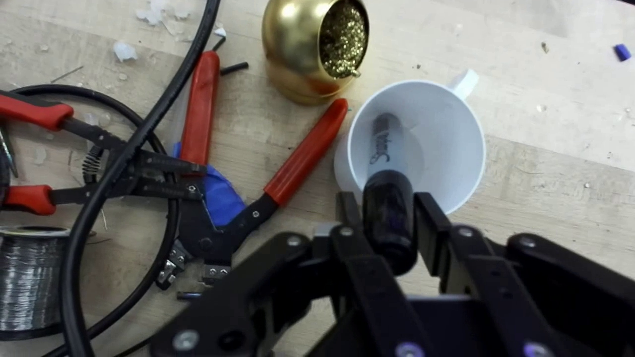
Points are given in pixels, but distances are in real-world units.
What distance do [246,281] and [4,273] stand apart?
185 mm

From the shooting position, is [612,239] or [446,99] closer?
[446,99]

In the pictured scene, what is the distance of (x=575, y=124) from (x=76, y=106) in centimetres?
36.7

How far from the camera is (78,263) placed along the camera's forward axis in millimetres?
177

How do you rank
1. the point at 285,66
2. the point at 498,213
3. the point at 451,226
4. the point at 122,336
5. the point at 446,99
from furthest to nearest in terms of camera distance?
the point at 498,213 → the point at 122,336 → the point at 285,66 → the point at 446,99 → the point at 451,226

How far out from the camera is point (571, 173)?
0.282m

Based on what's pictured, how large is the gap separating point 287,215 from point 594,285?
7.32 inches

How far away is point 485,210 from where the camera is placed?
27.3cm

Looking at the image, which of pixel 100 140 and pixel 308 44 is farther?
pixel 100 140

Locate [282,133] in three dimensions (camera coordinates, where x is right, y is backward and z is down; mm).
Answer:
(-27, -261, -33)

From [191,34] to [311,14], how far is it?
0.343ft

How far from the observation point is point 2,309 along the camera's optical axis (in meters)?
0.197

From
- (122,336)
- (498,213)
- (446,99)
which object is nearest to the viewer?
(446,99)

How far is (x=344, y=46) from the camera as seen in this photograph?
0.220m

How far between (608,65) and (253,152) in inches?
11.38

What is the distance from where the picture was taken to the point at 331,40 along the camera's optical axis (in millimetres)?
220

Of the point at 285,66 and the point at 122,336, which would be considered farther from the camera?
the point at 122,336

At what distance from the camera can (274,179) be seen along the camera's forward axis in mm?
248

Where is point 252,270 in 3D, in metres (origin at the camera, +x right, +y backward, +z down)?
(-0.019, -0.104, 0.026)

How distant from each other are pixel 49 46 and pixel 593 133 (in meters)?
0.405

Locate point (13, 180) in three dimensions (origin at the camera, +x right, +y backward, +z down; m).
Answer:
(-0.202, -0.240, 0.001)

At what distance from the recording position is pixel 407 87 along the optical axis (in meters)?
0.191

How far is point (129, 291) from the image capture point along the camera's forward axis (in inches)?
9.60
